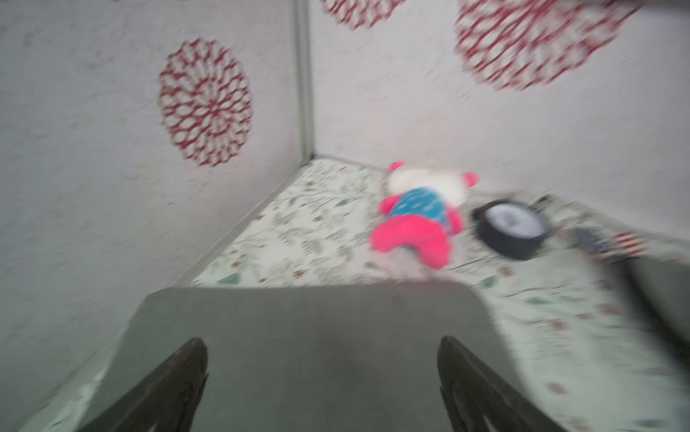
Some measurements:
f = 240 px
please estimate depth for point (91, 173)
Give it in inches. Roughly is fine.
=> Roughly 11 inches.
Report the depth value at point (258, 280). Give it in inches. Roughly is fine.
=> Estimated at 14 inches.
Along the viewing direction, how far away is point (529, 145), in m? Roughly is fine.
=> It's roughly 0.43 meters from the lens.
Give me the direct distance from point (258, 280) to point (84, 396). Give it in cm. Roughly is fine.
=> Looks like 20 centimeters.
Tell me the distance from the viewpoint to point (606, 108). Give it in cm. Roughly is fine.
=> It's 37 centimeters away.
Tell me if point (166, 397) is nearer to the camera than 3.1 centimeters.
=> No
